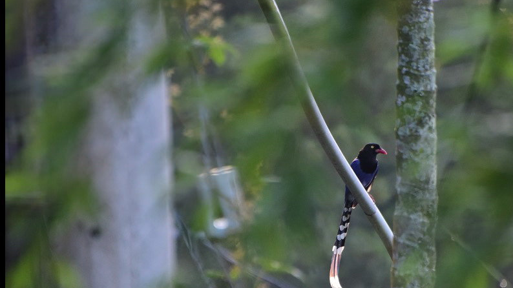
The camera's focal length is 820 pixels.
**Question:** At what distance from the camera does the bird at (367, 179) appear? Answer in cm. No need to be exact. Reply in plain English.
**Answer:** The bird at (367, 179) sits 358 cm from the camera.

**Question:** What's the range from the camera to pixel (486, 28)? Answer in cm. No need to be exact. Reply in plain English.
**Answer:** Pixel (486, 28) is at a depth of 155 cm.

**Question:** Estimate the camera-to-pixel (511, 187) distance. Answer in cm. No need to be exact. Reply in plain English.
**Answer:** Pixel (511, 187) sits 144 cm from the camera.

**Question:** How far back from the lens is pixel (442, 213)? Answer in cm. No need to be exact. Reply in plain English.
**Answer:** In camera coordinates, pixel (442, 213) has a depth of 148 cm.

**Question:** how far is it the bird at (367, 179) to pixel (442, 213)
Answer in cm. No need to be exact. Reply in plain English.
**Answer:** From the bird at (367, 179) to pixel (442, 213) it is 210 cm.

